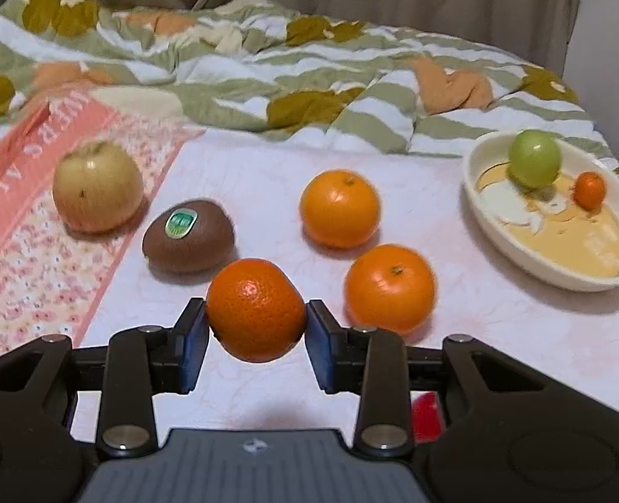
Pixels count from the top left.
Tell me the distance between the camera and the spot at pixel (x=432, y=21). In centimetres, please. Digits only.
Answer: 133.8
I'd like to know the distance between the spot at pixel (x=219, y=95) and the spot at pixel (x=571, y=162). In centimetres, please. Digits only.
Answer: 69.0
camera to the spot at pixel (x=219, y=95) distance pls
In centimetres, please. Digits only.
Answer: 85.7
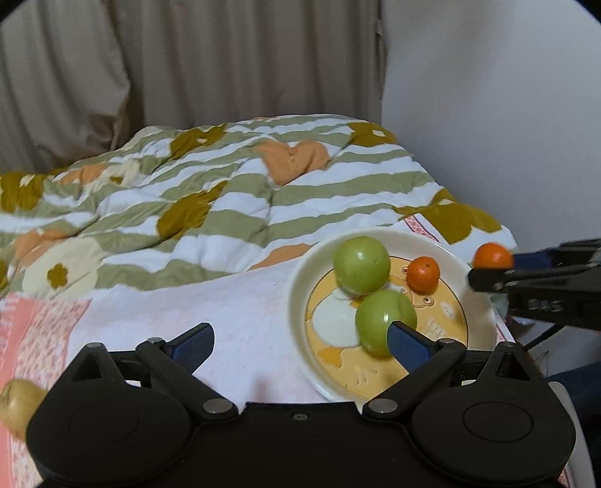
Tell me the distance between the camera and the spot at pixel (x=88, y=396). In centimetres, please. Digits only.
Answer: 5.3
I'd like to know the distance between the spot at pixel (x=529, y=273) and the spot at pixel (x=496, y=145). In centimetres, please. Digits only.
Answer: 73.9
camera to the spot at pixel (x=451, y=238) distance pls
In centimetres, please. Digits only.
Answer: 47.7
